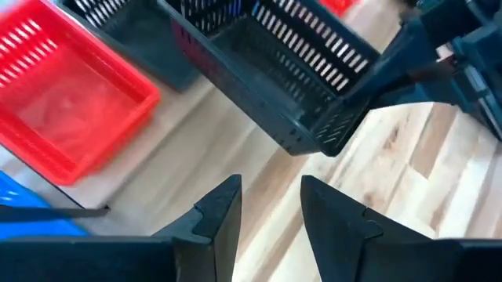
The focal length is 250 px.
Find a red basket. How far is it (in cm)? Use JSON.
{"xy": [79, 100], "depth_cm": 27.6}
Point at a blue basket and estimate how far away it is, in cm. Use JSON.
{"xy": [18, 197], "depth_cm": 28.0}
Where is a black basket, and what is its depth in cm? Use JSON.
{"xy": [129, 23], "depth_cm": 31.8}
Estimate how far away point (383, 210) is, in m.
0.376
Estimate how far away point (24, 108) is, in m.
0.262
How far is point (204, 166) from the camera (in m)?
0.338
